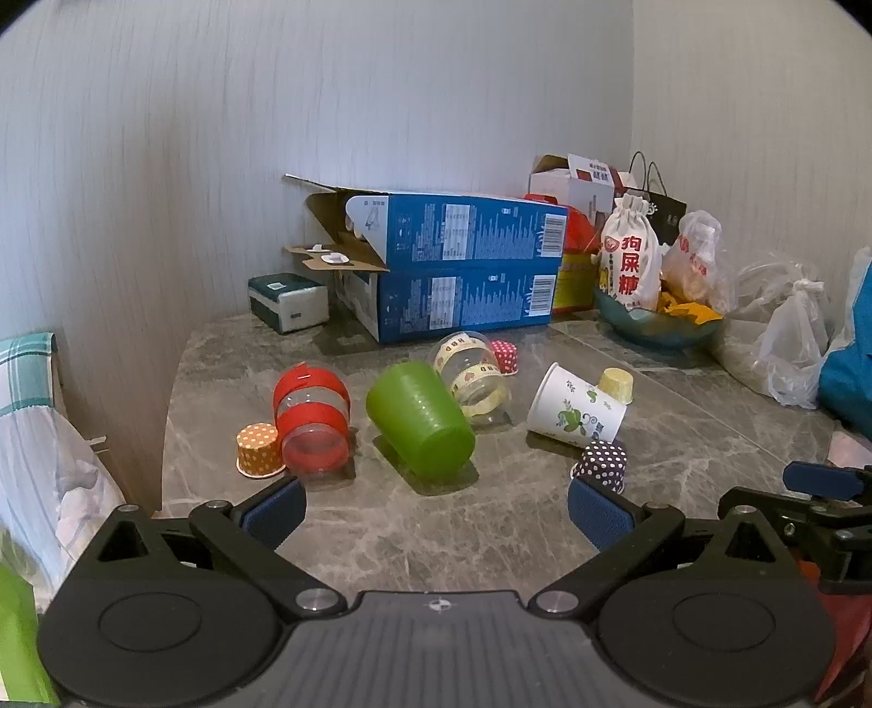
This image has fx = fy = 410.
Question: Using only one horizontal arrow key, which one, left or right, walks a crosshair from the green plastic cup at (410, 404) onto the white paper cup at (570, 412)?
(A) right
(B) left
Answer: A

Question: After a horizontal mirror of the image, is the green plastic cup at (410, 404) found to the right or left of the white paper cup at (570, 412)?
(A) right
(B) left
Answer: A

